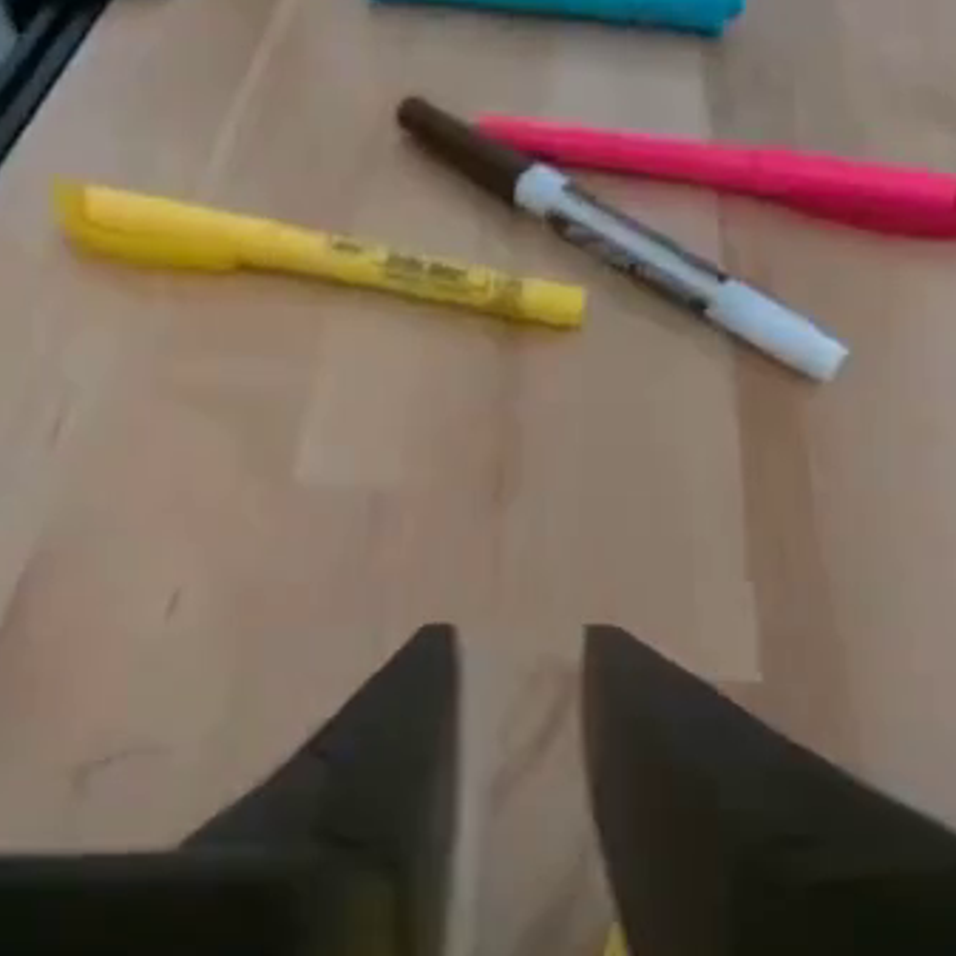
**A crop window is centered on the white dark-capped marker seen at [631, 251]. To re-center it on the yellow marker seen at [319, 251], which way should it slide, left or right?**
Left.

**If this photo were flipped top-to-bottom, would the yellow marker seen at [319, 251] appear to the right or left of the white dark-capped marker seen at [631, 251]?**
Left.

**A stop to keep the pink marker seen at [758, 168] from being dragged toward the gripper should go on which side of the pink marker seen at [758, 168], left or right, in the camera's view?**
Left.

